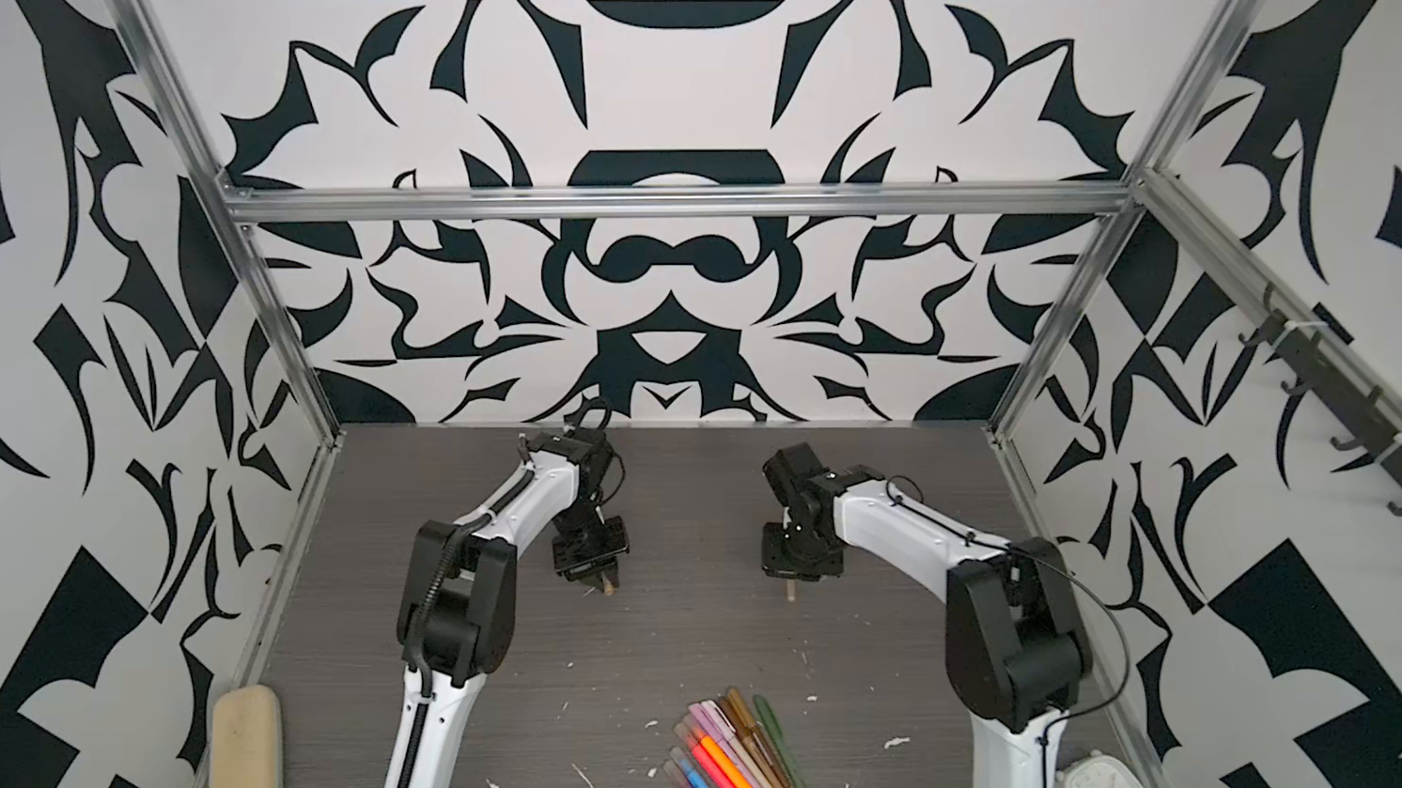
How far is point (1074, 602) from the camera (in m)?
0.56
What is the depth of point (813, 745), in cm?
88.5
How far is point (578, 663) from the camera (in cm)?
95.1
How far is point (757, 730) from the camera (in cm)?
89.0
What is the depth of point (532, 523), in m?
0.71
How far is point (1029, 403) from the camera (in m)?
1.20
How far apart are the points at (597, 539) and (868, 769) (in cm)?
44.1
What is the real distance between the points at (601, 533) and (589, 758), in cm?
27.8
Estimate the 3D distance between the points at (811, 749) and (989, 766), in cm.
28.9
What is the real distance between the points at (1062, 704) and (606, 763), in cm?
50.5
